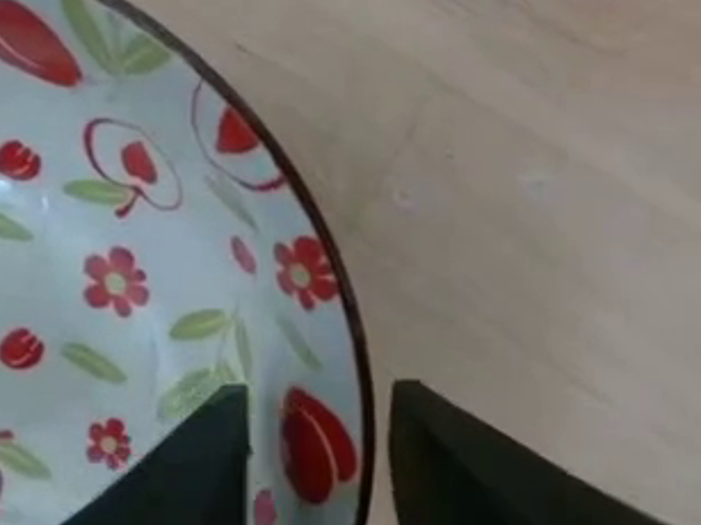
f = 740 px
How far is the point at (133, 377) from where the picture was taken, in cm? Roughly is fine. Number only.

13

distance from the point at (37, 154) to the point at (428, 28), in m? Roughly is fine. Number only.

0.07

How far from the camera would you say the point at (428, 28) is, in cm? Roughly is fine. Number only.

14

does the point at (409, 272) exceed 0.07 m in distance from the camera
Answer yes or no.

Yes

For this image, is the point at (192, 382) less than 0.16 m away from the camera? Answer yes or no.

Yes

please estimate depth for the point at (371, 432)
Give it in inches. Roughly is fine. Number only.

4

